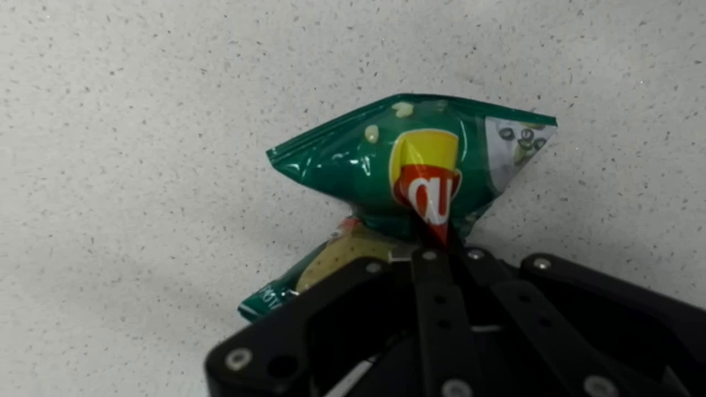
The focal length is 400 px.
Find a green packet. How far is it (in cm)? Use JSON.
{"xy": [380, 176], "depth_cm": 15.6}
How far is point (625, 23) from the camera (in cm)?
21.3
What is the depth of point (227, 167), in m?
0.25
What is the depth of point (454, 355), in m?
0.08
